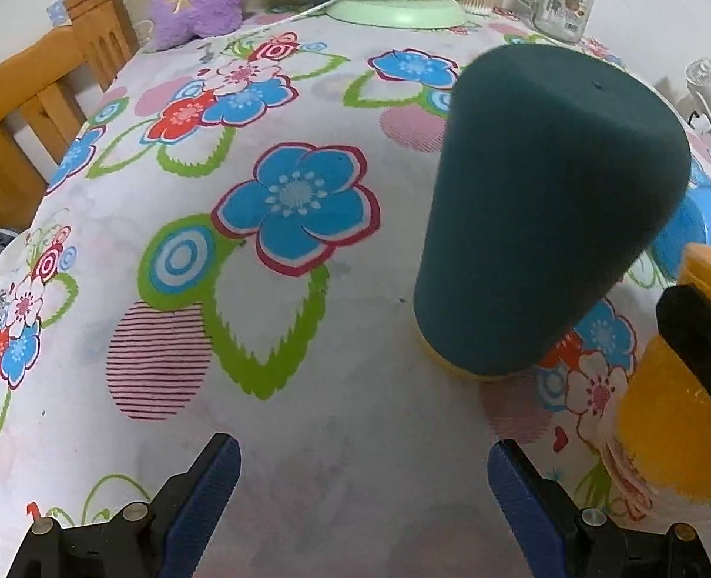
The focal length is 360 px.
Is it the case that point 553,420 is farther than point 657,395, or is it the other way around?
point 553,420

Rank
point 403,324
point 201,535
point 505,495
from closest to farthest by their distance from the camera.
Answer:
point 201,535, point 505,495, point 403,324

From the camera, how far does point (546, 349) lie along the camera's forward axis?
0.106 metres

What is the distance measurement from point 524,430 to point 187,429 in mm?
134

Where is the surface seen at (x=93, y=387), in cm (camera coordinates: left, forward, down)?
(12.4, 13.3, 4.1)

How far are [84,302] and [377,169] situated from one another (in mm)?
177

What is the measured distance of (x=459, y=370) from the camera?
0.430 feet

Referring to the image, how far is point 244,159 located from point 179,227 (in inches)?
2.28

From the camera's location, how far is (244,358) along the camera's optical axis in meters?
0.139

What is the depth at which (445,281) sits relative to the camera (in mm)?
98

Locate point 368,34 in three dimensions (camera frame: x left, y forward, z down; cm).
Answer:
(-1.1, 30.8, -26.8)

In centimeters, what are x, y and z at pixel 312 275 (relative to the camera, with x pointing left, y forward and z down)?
(1.9, 15.8, -0.6)

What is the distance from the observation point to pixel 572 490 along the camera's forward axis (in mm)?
108

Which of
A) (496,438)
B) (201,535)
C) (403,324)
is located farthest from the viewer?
(403,324)

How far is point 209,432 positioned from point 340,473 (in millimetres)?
54

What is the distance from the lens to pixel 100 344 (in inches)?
5.68

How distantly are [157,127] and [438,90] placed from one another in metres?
0.216

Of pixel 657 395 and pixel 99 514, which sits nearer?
pixel 657 395

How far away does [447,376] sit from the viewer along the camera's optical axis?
13.4 cm

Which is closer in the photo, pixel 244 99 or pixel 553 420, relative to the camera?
pixel 553 420

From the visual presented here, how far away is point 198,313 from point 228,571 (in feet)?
0.358

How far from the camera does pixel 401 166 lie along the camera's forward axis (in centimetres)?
19.3

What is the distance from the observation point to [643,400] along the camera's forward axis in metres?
0.084
